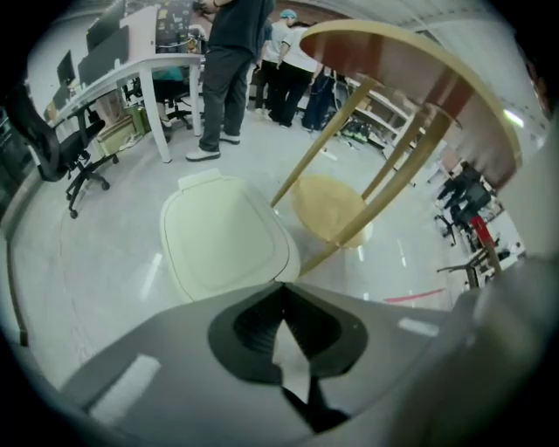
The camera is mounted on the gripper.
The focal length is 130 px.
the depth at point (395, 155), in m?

Around 0.416 m.

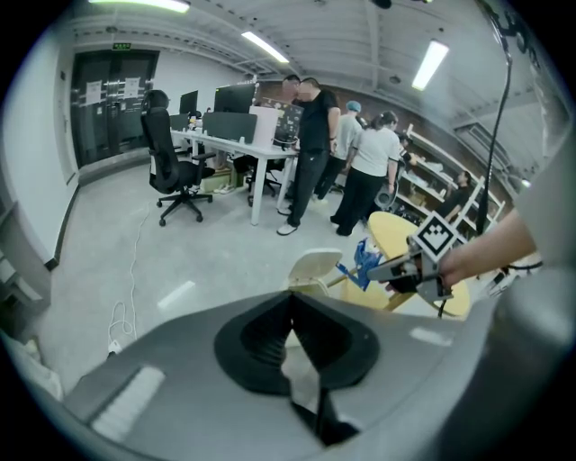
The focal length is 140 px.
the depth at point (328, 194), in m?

Around 2.839 m.

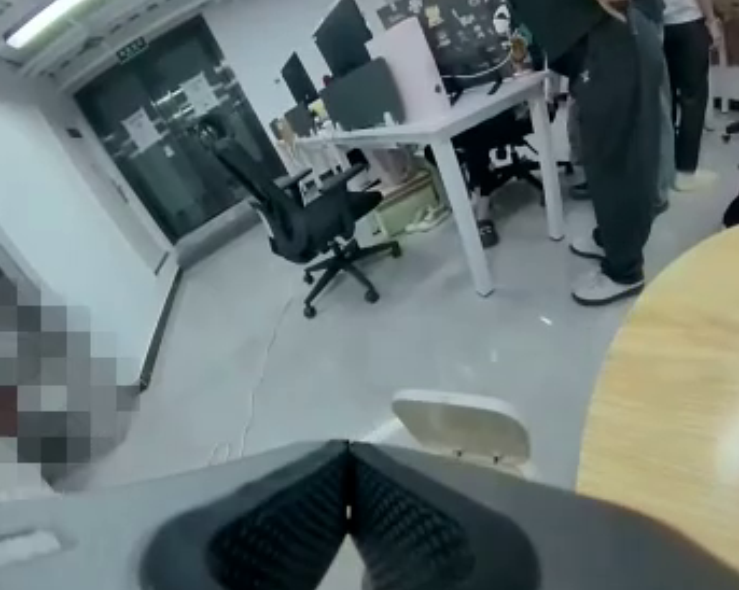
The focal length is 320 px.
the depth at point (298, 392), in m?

Around 1.387 m.

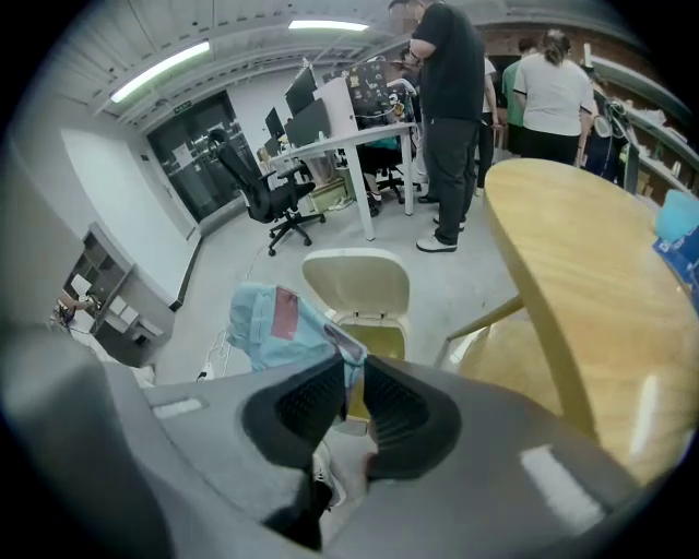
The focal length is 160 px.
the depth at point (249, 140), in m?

Around 2.658 m.

